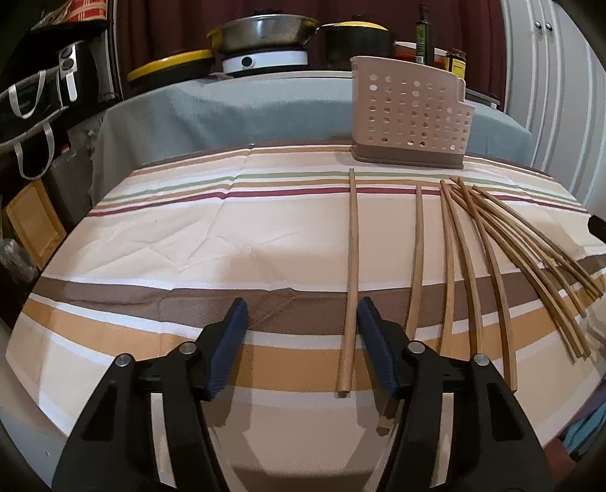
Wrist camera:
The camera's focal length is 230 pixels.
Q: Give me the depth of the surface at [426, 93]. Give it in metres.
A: 0.225 metres
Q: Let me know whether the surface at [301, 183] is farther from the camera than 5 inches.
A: Yes
